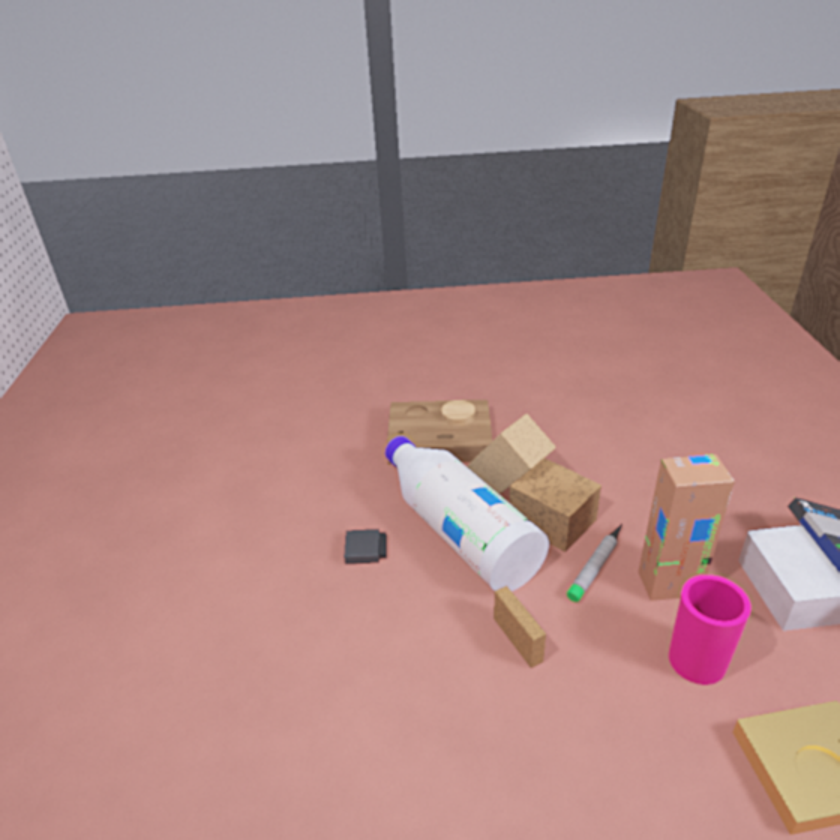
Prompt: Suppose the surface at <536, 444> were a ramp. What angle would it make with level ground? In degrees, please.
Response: 34

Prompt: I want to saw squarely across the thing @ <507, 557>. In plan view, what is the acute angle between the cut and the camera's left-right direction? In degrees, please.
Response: 32

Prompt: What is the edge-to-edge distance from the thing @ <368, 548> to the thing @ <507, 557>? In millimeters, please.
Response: 34

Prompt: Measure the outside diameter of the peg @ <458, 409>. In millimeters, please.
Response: 37

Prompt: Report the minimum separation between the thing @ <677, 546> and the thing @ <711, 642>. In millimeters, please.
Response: 37

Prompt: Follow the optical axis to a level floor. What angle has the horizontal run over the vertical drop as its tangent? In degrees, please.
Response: 54

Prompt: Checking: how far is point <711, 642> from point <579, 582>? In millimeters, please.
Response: 125

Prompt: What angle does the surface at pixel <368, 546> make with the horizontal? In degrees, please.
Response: 0

